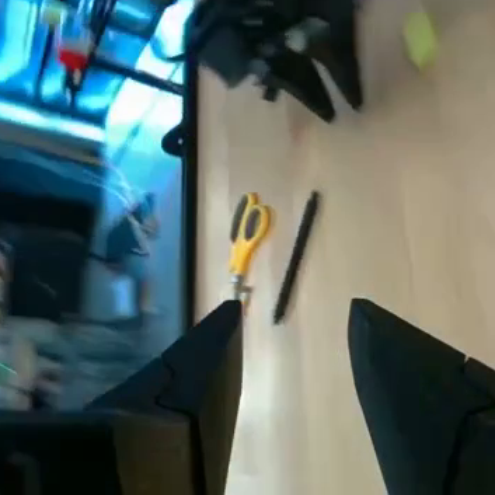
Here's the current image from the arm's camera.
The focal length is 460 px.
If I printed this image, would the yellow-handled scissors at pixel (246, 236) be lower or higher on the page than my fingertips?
higher

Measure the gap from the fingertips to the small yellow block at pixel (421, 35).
35.6 centimetres

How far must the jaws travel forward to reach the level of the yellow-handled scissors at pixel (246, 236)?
42.7 centimetres

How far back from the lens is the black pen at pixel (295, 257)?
46.5 centimetres

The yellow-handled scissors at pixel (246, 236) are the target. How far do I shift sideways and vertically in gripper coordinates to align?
left 0.9 centimetres, then down 12.1 centimetres

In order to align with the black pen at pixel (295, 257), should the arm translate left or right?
right

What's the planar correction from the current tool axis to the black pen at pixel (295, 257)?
right 4.1 centimetres, then down 11.3 centimetres

